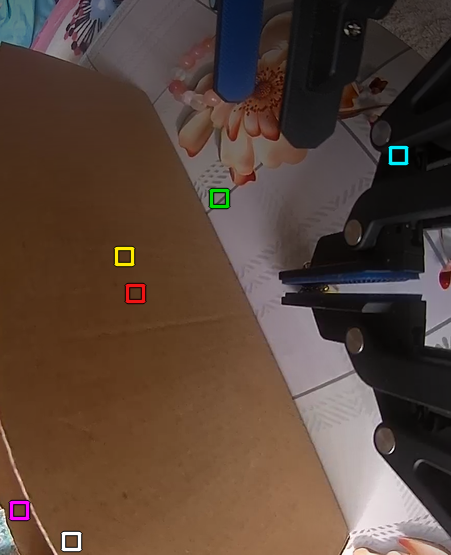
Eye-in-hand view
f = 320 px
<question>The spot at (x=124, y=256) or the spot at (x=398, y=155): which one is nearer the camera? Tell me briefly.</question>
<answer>That would be the spot at (x=398, y=155).</answer>
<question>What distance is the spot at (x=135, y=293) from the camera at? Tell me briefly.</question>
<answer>The camera is 9.3 centimeters from the spot at (x=135, y=293).</answer>
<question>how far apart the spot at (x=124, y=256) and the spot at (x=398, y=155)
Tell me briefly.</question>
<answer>8.6 centimeters</answer>
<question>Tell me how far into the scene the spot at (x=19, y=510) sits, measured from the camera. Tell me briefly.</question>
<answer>15.8 centimeters, roughly.</answer>
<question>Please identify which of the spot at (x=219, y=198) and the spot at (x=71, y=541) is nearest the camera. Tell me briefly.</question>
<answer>The spot at (x=71, y=541).</answer>
